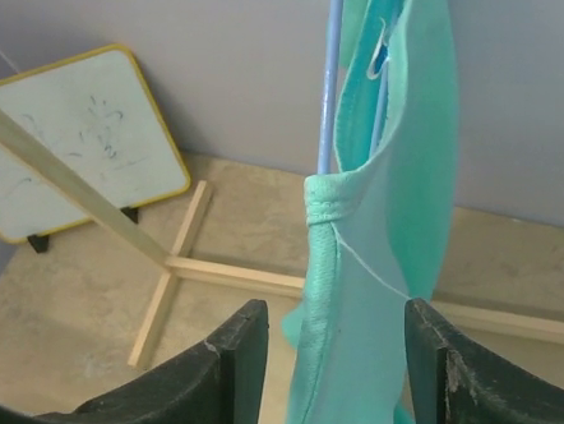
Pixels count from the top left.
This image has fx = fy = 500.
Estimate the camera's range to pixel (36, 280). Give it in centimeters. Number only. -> 76.8
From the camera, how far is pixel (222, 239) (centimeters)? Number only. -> 71.7
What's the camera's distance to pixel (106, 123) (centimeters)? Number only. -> 70.8
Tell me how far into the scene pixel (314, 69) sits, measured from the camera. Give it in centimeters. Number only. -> 55.2
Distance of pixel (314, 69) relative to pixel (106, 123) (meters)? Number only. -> 0.312
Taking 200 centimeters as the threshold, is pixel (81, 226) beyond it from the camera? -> No.
